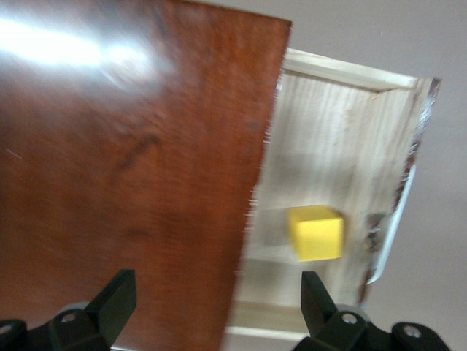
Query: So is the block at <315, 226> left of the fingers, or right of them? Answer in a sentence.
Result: To line up with the block at <315, 226>, the gripper must shift right.
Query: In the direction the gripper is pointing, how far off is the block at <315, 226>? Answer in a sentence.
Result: For the fingertips to be even with the block at <315, 226>, the arm must advance 0.149 m.
